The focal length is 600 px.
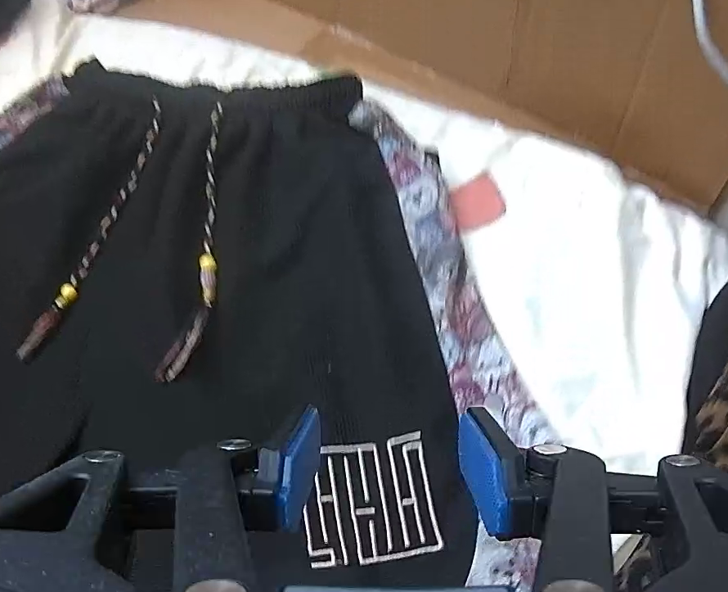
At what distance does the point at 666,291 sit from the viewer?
1.401 feet

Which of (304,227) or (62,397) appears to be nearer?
(62,397)

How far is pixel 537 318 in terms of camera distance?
0.428 m

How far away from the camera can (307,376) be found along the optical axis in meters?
0.393

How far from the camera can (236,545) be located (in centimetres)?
6.7

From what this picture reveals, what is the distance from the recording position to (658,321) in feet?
1.365

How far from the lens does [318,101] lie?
50.0 cm

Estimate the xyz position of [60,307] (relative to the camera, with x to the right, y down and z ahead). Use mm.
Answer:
(-227, 10, 413)

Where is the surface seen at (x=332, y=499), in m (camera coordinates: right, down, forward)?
(-0.020, 0.124, 0.356)

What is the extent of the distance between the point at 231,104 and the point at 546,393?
34.5cm

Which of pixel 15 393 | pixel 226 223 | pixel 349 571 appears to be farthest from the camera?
pixel 226 223

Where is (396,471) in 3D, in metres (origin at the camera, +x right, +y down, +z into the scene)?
(0.019, 0.108, 0.365)

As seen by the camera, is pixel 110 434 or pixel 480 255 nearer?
pixel 110 434

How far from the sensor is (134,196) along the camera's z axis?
0.465 meters

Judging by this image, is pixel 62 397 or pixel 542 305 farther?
pixel 542 305

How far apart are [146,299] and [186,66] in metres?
0.275

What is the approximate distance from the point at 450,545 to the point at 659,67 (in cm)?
39.2

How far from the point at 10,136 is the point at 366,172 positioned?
347 mm

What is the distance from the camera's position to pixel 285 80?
1.819 feet

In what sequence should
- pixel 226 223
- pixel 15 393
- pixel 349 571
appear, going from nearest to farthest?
pixel 349 571 → pixel 15 393 → pixel 226 223

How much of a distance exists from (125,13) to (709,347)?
72.2 centimetres

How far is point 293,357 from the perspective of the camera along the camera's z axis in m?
0.400

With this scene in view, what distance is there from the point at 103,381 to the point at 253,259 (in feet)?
0.454
